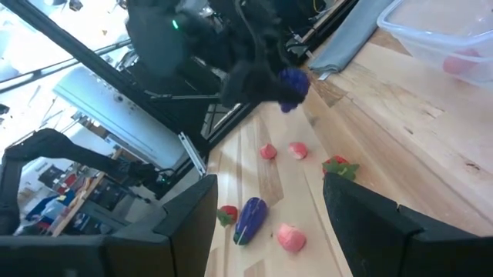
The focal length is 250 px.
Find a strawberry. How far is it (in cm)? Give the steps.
Location: (228, 211)
Edges: (225, 205), (230, 224)
Apparent span = √((230 - 225)² + (224 - 205)²) = 20 px
Real span ≈ 3.2 cm
Distance from the camera = focal length × real span / apparent span = 250 × 3.2 / 20 = 40.0 cm
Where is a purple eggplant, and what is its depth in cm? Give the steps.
Location: (254, 211)
Edges: (238, 244), (260, 199)
Apparent span = √((260 - 238)² + (244 - 199)²) = 50 px
Real span ≈ 7.2 cm
Distance from the camera = focal length × real span / apparent span = 250 × 7.2 / 50 = 36.0 cm
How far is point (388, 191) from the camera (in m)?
0.258
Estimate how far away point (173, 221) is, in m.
0.065
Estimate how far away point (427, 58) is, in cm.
30.7
